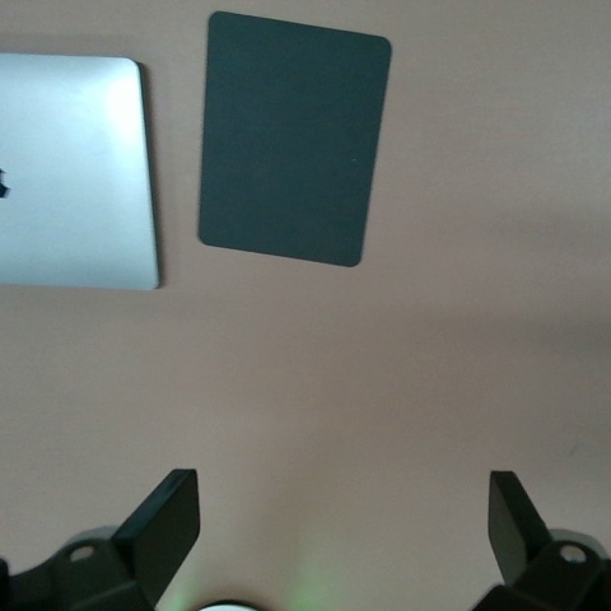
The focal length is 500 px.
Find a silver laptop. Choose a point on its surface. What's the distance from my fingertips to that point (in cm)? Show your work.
Where the fingertips would meet: at (343, 497), depth ≈ 16.4 cm
Silver laptop: at (57, 204), depth ≈ 47.2 cm
Ahead = object depth - fingertip depth = 47.2 - 16.4 = 30.8 cm
Right of the fingertips ≈ -29.5 cm
Down from the fingertips ≈ -16.5 cm
Total distance = √(ahead² + right² + down²) = √(30.8² + (-29.5)² + (-16.5)²) = 45.7 cm
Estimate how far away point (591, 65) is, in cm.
43.6
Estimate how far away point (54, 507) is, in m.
0.592
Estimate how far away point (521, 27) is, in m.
0.428
